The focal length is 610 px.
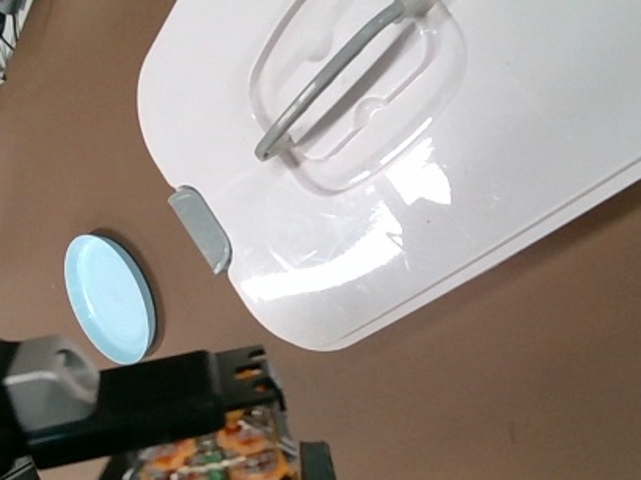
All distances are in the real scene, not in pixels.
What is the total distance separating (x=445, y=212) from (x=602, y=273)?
0.567 feet

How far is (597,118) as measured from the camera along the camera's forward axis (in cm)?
25.5

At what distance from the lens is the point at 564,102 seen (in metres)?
0.26

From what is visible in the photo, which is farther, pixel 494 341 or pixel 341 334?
pixel 494 341

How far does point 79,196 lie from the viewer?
78.0 centimetres

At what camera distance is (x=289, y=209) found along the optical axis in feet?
1.18

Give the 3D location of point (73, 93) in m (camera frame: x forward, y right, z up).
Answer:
(0.723, -0.304, 0.181)

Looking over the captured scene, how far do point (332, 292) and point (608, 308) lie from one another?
0.20m

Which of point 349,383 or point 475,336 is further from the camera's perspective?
point 349,383

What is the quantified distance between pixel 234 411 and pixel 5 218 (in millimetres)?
943

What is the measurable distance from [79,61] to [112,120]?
8.4 centimetres

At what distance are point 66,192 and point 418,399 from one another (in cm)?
54.1

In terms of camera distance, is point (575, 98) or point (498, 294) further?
point (498, 294)

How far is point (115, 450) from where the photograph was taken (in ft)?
0.42

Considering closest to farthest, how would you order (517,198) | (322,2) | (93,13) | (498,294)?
1. (517,198)
2. (322,2)
3. (498,294)
4. (93,13)

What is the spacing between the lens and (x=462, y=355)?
0.50m

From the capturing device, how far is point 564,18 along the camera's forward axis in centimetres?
25.1

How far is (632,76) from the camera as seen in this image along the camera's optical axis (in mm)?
244

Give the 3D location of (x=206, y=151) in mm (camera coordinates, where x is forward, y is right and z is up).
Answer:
(385, -73, 57)

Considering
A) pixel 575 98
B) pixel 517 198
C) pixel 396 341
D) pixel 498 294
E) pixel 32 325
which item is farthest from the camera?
pixel 32 325

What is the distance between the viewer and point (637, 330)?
0.42 meters

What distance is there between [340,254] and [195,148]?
0.12 meters

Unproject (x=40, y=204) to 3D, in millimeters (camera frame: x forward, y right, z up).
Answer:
(852, -409, 52)
